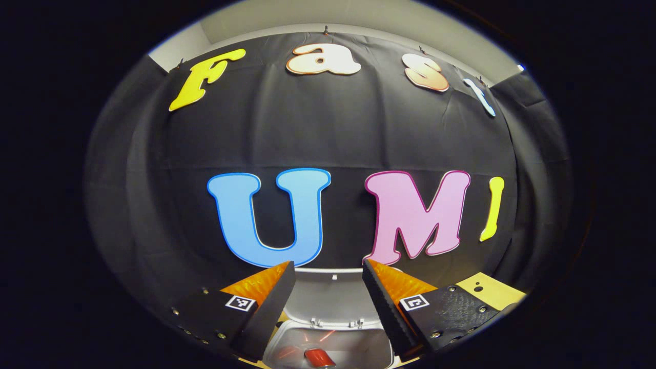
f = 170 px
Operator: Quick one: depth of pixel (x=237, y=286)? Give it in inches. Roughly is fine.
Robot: 3 in
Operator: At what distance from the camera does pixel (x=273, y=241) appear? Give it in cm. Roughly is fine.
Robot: 40 cm
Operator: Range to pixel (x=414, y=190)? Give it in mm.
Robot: 397 mm
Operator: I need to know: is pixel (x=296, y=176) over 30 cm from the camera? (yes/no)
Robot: Yes
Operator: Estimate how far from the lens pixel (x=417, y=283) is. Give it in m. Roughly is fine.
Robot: 0.09 m
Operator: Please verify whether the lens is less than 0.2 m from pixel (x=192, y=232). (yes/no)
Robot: No
